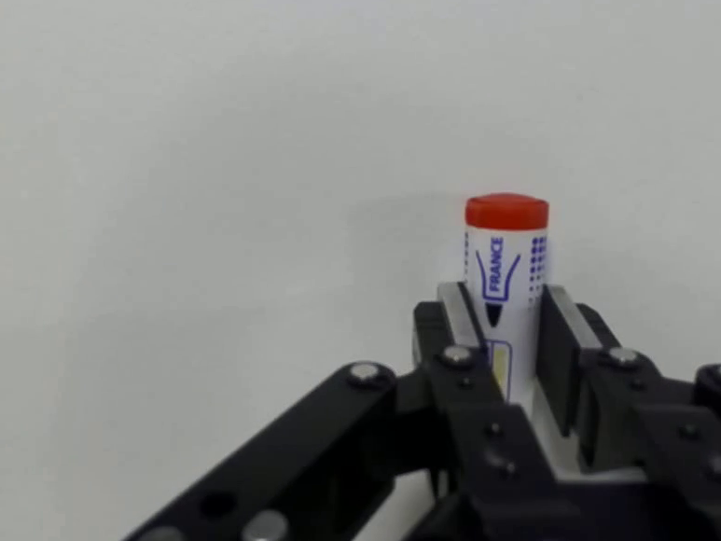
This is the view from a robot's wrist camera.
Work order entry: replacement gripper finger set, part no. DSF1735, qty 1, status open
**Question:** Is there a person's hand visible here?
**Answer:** No, there isn't.

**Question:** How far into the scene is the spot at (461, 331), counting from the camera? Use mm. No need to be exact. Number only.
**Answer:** 145

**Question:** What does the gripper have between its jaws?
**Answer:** It has a white marker with a red end between its jaws.

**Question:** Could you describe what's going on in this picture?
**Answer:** A black gripper with metal screws reaches in from the bottom of the view, with a white marker between its jaws. The marker has a red end and blue printing, including the word FRANCE. Behind it is a plain, pale grey surface.

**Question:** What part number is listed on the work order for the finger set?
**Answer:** DSF1735

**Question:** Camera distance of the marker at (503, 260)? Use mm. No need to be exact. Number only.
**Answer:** 158

